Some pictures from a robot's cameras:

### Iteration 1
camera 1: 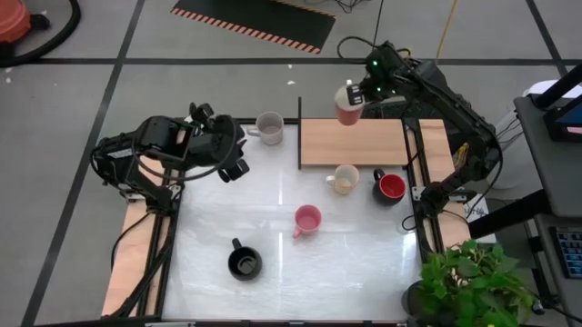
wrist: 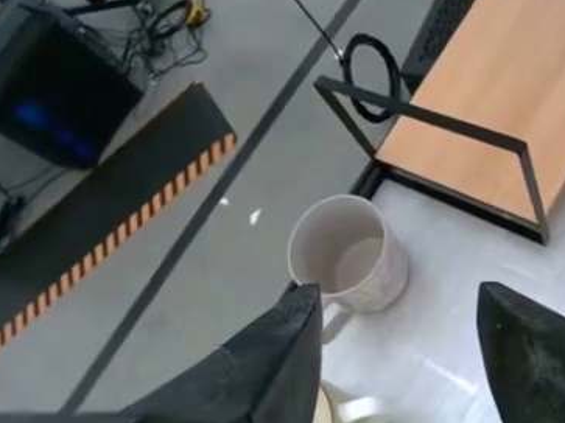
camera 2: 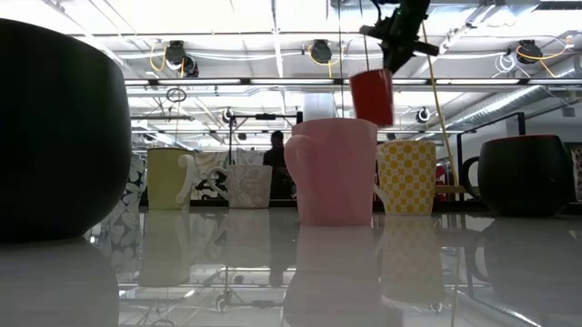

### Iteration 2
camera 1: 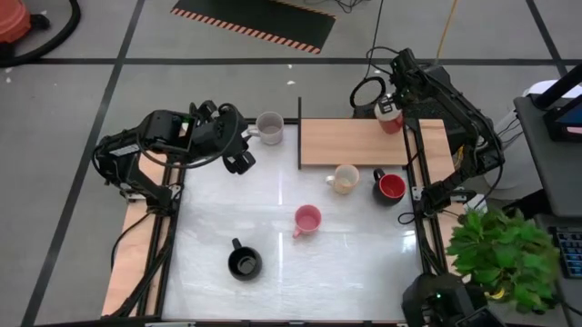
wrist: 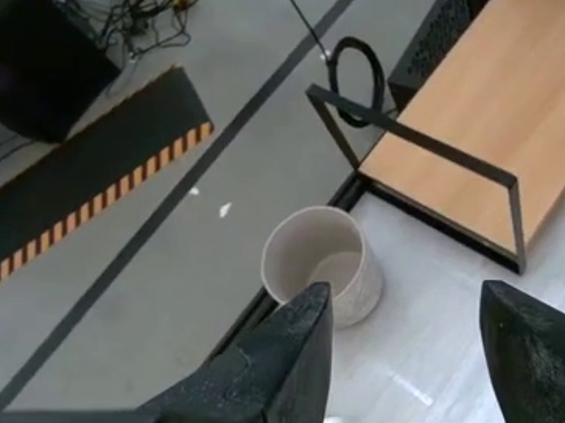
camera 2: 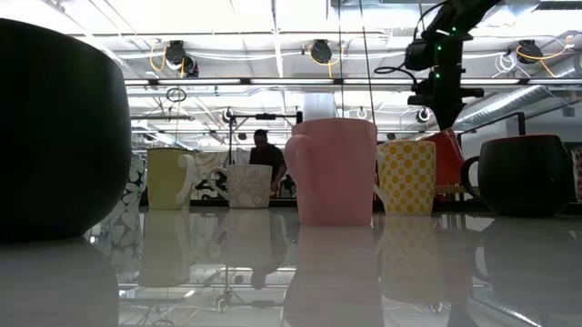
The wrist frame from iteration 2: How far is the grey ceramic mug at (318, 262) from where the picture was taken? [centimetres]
The depth is 54 cm.

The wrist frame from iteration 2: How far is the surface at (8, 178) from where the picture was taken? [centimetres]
Looks like 245 cm.

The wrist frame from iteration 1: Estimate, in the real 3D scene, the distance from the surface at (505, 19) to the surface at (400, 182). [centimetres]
The distance is about 22 cm.

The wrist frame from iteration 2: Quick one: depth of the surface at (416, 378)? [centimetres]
Approximately 46 cm.

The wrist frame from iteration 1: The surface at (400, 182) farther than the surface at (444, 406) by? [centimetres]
The surface at (400, 182) is 13 cm farther back.

